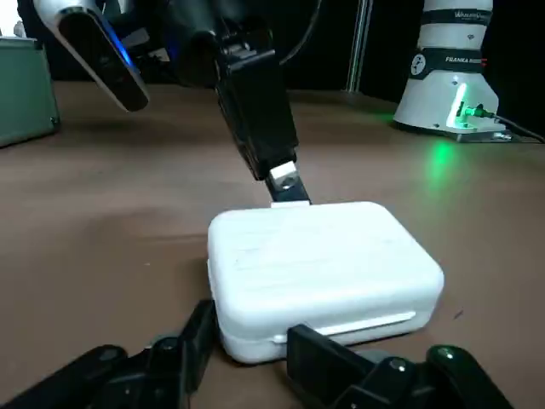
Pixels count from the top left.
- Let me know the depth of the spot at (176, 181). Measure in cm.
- Approx. 33.6 cm.
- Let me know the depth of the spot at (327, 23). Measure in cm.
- Approx. 117.2 cm.
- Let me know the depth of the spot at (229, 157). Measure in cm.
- Approx. 41.9 cm.
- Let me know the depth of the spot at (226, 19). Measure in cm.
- Approx. 16.3 cm.
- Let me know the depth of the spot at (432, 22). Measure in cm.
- Approx. 57.8 cm.
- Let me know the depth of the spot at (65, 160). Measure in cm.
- Approx. 37.1 cm.
